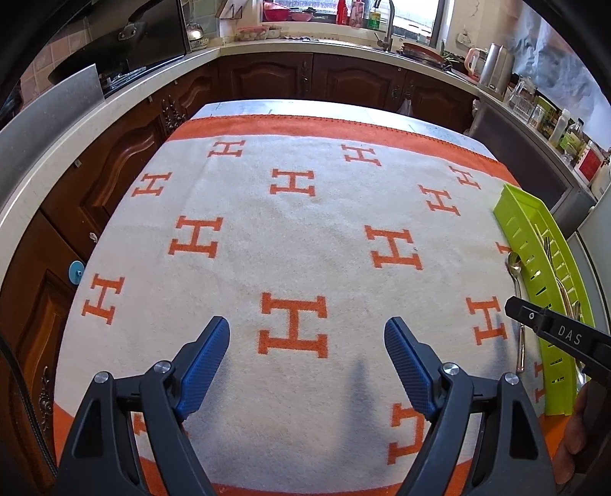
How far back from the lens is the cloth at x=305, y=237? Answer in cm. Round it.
Maybe 20 centimeters.
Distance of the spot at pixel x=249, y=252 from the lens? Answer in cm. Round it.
It's about 19 centimeters away.
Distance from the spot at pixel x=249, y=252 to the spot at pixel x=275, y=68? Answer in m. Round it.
0.85 meters or so.
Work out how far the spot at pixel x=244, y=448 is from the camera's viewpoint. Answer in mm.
Maybe 106 millimeters.
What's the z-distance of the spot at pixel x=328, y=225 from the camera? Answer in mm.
206 millimeters, roughly.
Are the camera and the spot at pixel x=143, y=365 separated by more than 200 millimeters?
no
